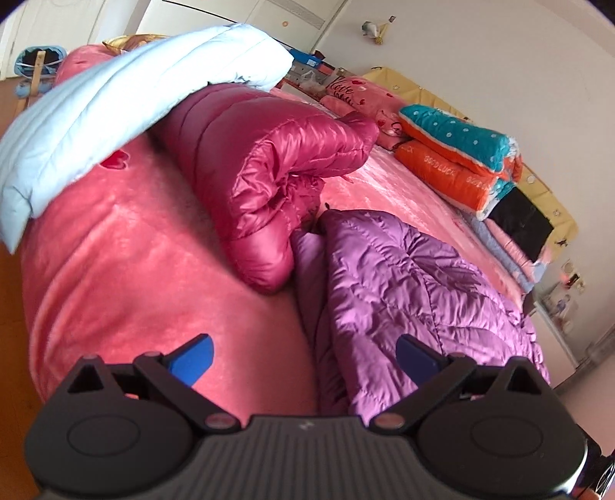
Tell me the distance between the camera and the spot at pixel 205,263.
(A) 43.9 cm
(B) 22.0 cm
(B)
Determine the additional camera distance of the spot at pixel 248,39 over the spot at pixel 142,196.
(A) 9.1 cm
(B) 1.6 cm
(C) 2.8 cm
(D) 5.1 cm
(D)
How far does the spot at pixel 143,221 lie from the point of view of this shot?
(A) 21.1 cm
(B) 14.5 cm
(A)
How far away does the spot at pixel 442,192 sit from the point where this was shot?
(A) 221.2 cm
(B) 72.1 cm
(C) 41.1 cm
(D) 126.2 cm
(D)
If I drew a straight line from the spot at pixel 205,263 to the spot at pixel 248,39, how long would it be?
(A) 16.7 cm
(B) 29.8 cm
(B)
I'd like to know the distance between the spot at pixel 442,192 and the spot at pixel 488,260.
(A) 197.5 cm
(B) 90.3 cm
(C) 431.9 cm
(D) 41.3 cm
(D)
